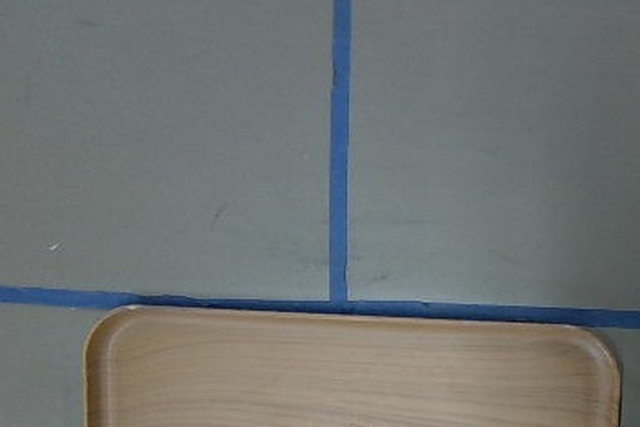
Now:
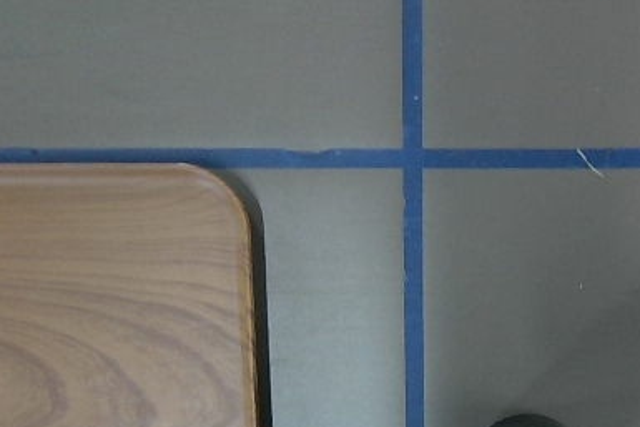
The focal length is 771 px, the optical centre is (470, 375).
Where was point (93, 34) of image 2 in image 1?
[491, 208]
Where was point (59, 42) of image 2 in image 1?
[460, 214]
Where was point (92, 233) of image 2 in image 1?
[470, 379]
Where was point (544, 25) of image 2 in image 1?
out of view
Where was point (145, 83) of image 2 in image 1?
[531, 252]
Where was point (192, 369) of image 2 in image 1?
out of view
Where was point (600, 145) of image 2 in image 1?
out of view
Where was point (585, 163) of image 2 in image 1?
out of view
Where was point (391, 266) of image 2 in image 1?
out of view
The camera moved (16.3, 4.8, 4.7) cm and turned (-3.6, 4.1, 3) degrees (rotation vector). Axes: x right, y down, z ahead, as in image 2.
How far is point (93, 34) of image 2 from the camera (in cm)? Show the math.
Same point in image 1: (491, 208)
Lens distortion: small
Corrected for the turn = (491, 208) rotated by (3.6, -4.1, -3) degrees = (425, 157)
Disparity in x = 425 - 93 = 332 px
Pixels from centre = 425 - 470 = -45 px
Depth = (focal length * move right - pixels from centre * move ahead) / disparity = (771 * 16.3 - (-45) * 4.7) / 332 = (12567.3 - (-211.5)) / 332 = 12778.8 / 332 = 38.5 cm
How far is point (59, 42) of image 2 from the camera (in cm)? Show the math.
Same point in image 1: (460, 214)
Lens distortion: small
Corrected for the turn = (460, 214) rotated by (3.6, -4.1, -3) degrees = (394, 164)
Disparity in x = 394 - 59 = 335 px
Pixels from centre = 394 - 470 = -76 px
Depth = (focal length * move right - pixels from centre * move ahead) / disparity = (771 * 16.3 - (-76) * 4.7) / 335 = (12567.3 - (-357.2)) / 335 = 12924.5 / 335 = 38.6 cm
